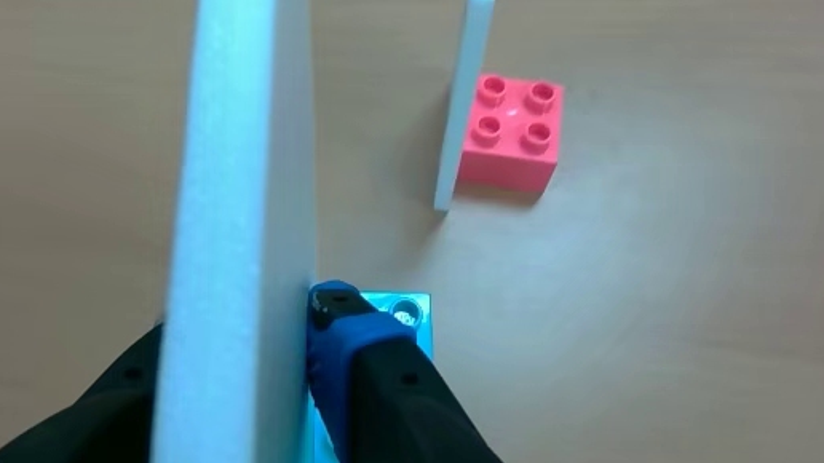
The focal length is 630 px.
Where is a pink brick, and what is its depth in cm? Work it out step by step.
Pixel: (511, 138)
Opposite edges: (504, 187), (522, 80)
Apparent span = √((522 − 504)² + (187 − 80)²) = 109 px
Real span ≈ 3.8 cm
Depth = focal length × real span ÷ apparent span = 630 × 3.8 ÷ 109 = 22.0 cm
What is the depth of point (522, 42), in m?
0.26
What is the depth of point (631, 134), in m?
0.23
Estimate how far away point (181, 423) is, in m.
0.06
